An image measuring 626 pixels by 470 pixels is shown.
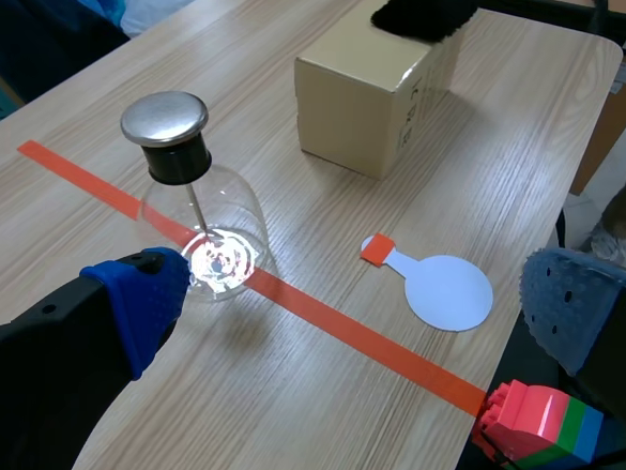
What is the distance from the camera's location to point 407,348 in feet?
1.030

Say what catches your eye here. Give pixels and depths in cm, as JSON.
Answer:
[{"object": "paddle", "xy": [442, 288], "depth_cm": 34.2}, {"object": "flask", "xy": [197, 223], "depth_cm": 29.3}]

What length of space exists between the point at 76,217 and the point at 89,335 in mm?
380

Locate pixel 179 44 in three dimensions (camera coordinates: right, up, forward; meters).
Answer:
(-0.183, 0.261, 0.586)

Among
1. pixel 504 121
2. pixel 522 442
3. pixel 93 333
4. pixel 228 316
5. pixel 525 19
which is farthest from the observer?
pixel 525 19

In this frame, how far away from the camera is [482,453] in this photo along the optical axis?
0.303 metres

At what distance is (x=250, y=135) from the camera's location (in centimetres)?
46.6

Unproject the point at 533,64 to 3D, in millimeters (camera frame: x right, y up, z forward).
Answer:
(275, 212, 521)

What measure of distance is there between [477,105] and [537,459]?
0.371 metres

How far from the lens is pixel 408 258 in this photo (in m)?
0.362

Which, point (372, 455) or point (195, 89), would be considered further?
point (195, 89)

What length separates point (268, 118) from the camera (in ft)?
1.581

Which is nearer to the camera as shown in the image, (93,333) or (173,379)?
(93,333)

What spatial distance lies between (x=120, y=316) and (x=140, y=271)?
0.011m

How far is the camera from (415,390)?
0.968 feet

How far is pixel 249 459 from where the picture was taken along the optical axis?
0.275 metres

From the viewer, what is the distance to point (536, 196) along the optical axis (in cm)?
39.5

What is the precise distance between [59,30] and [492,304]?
67.0cm
